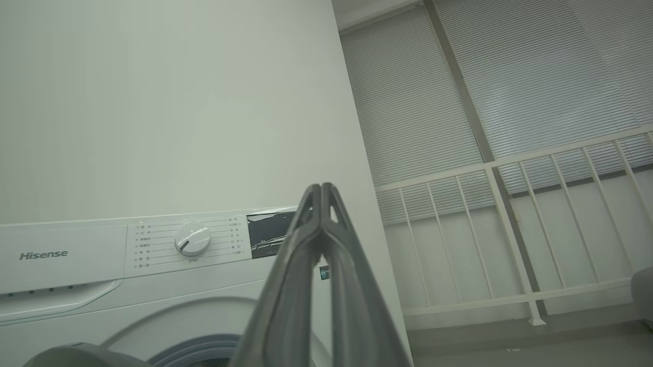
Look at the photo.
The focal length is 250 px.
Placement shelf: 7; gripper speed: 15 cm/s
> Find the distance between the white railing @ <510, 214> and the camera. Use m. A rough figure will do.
1.6 m
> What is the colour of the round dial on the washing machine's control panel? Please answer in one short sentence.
The dial is white.
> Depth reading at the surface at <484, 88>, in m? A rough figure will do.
1.7 m
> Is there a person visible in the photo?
No, there is not.
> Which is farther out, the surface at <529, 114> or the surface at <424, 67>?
the surface at <424, 67>
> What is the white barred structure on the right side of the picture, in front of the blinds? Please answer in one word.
Railing
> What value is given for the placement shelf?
Shelf 7
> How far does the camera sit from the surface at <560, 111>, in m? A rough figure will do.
1.5 m
